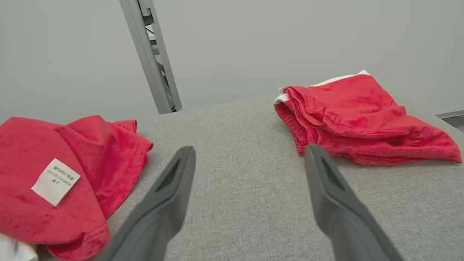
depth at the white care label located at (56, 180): 22.1 centimeters.
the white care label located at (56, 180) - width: 2.7 centimeters.
